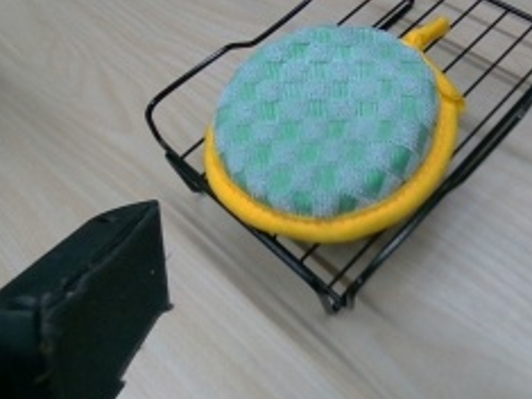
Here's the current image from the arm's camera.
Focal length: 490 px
Does the round pot holder measure less than 20 centimetres from side to side? Format: JSON

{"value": true}

